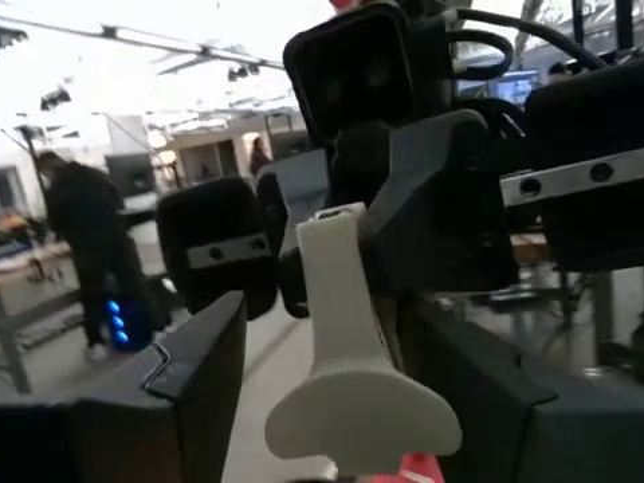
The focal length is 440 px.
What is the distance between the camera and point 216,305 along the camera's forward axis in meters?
0.096

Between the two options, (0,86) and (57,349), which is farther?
(0,86)

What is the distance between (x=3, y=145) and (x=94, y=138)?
2.733 feet

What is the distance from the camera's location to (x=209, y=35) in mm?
4397

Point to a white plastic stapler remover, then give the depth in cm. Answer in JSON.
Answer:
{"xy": [350, 341], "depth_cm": 8.4}

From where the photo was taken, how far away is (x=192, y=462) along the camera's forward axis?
0.063 meters

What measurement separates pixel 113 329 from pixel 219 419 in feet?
11.844

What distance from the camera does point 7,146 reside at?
3949 millimetres

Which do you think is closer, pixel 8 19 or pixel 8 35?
pixel 8 19

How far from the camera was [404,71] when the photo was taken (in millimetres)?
173

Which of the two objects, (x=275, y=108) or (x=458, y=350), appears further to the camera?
(x=275, y=108)

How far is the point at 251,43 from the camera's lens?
473.1 centimetres

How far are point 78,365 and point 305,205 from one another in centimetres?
363.0

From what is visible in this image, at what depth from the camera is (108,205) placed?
3.084 meters

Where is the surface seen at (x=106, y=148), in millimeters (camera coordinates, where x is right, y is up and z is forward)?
(-2300, 996, 4458)

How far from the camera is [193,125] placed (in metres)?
4.838

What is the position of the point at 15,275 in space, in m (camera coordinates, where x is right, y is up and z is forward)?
(-2.047, -0.229, 2.723)

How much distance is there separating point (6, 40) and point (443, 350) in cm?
515.5
